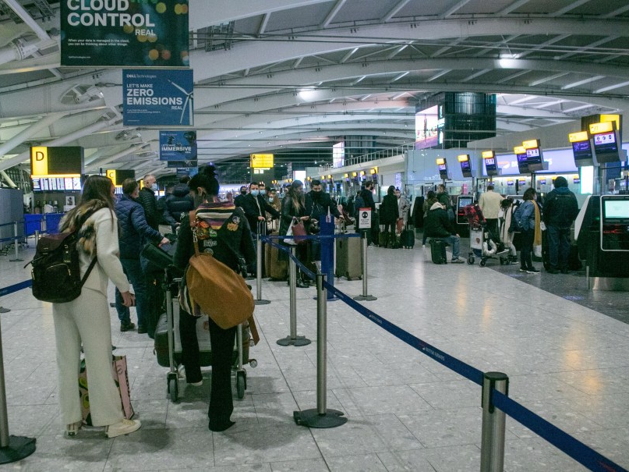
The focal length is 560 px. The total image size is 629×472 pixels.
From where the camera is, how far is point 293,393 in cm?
441

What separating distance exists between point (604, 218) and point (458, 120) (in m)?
29.3

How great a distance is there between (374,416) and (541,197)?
14.0 meters

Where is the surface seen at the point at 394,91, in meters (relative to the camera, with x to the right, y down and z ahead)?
(4.63, -8.41, 32.91)

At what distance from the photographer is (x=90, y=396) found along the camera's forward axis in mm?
3573

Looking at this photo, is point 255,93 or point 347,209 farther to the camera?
point 255,93

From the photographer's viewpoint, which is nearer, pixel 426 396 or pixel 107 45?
pixel 426 396

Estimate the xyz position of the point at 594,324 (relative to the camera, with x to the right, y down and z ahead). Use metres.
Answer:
(3.29, 1.03, 6.67)

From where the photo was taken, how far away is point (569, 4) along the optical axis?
64.2ft

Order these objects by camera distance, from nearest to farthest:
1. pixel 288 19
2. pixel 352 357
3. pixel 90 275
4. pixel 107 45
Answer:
pixel 90 275, pixel 352 357, pixel 107 45, pixel 288 19

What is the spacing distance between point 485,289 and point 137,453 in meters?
6.98

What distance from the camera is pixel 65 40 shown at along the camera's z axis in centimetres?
719

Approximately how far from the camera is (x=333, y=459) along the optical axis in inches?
129

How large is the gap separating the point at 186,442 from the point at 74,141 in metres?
33.4

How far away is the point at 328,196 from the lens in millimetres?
9201

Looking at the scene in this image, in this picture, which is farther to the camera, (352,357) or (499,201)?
(499,201)

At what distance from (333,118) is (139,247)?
3914 centimetres

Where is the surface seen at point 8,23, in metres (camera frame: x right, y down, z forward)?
(-7.36, -5.10, 13.40)

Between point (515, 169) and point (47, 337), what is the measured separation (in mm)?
25108

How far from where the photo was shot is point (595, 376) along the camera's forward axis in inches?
187

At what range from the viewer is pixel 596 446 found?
136 inches

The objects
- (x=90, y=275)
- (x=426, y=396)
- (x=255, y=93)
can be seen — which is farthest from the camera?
(x=255, y=93)

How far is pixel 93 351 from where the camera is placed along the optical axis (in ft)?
11.6
